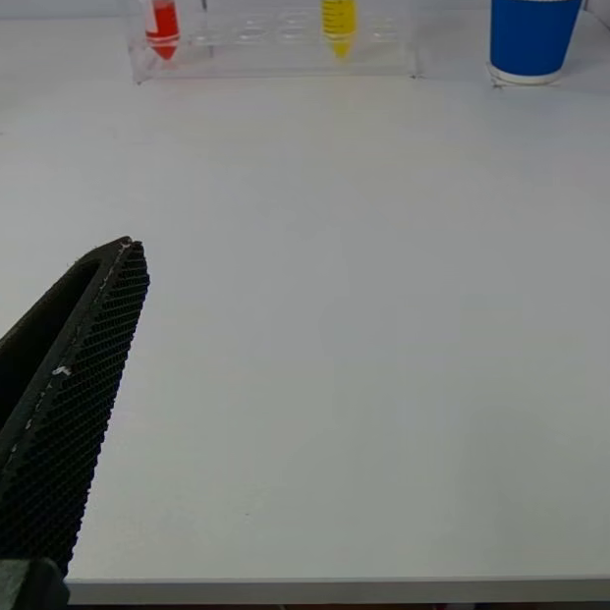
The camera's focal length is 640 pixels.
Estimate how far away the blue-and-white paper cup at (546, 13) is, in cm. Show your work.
Physical size ≈ 6.3 cm
Edge pixels: (492, 11), (577, 15)
Size in the image = sqrt((577 - 492)^2 + (15 - 11)^2) = 85 px
Depth = focal length * physical size / size in the image = 640 * 6.3 / 85 = 47.4 cm
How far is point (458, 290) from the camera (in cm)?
32.2
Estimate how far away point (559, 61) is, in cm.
50.9
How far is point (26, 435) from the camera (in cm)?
7.8
